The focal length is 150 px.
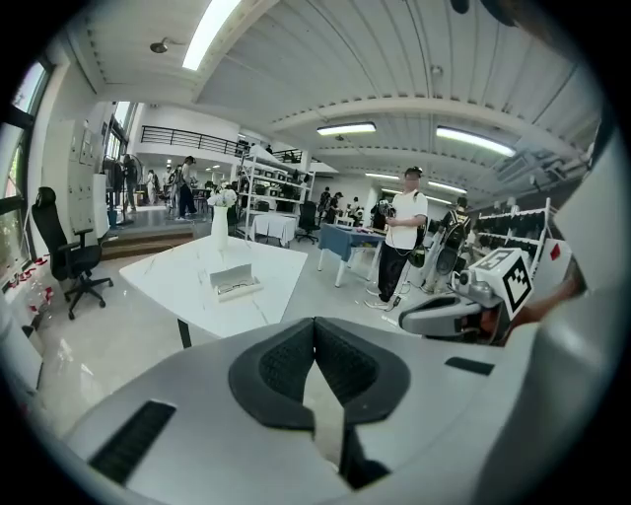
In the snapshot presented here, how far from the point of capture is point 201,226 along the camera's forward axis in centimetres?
284.1

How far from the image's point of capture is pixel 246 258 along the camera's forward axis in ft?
2.376

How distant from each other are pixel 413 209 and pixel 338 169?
4.612m

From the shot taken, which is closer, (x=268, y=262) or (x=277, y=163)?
(x=268, y=262)

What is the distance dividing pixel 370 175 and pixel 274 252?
17.435 feet

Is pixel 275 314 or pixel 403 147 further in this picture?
pixel 403 147

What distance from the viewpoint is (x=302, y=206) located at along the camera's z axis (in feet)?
13.615

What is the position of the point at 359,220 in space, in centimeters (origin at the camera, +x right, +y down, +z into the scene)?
(155.4, -91.9, 478.1)

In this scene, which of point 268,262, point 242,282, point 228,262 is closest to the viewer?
point 242,282

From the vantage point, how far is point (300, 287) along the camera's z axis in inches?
75.61

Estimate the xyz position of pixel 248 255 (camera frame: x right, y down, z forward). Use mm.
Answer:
(-343, 43, 762)

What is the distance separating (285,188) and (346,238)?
2691mm

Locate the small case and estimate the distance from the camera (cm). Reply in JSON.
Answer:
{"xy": [238, 284], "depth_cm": 49.6}

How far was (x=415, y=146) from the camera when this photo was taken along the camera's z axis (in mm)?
2742

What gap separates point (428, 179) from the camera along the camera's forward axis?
409.7cm

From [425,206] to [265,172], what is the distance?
333.4 centimetres

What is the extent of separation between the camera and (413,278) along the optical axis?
280.4cm

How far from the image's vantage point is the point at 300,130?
10.803 ft
